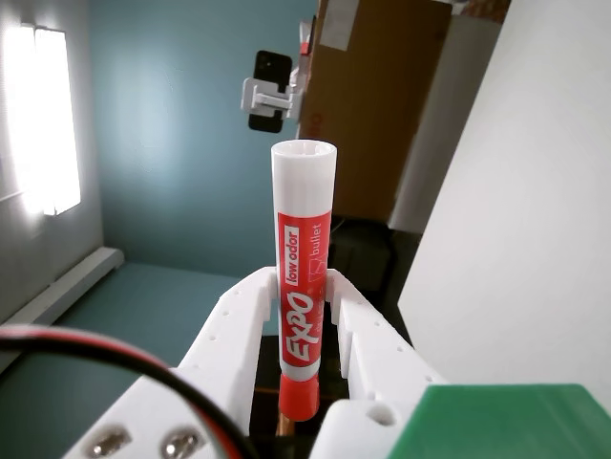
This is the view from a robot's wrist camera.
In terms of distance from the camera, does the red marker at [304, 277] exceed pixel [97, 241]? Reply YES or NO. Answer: NO
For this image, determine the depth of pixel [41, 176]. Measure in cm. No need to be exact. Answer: Pixel [41, 176] sits about 254 cm away.
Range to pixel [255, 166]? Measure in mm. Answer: Close to 3345 mm.
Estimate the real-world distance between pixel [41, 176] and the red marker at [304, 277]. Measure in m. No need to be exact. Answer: roughly 3.17 m
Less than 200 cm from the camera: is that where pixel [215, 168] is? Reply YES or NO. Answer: NO
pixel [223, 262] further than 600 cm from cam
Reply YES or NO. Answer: NO
